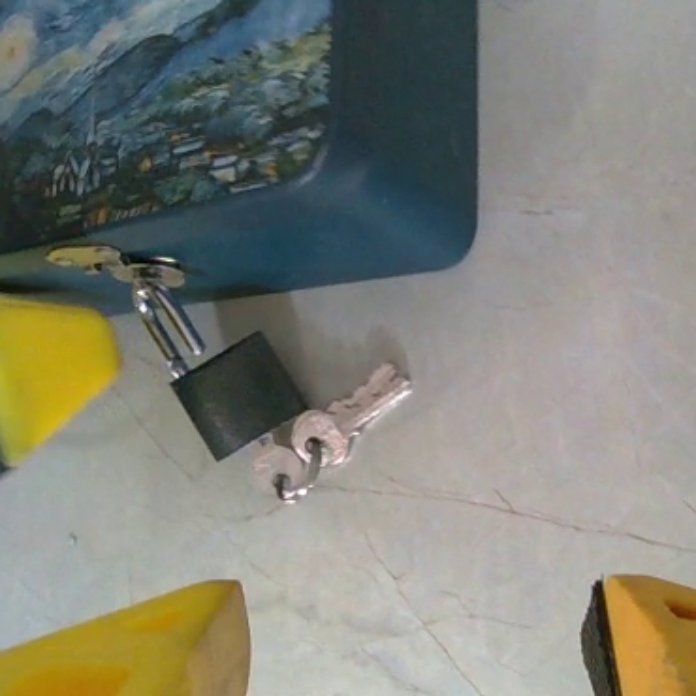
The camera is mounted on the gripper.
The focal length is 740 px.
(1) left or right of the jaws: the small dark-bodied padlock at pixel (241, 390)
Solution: Left
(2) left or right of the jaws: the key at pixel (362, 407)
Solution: Left
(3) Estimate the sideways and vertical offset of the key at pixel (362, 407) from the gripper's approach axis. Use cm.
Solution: 2 cm left, 4 cm down
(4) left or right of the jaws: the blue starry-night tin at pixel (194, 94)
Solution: Left
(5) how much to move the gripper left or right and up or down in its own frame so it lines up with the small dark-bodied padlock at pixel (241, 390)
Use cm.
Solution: 5 cm left, 4 cm down
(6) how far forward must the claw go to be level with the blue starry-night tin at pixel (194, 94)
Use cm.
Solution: Approximately 11 cm
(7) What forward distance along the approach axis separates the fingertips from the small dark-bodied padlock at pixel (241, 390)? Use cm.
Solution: Approximately 12 cm
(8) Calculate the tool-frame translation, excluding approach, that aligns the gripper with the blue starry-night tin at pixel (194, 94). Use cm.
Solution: 5 cm left, 5 cm up
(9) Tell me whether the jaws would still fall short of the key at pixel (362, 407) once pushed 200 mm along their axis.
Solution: No
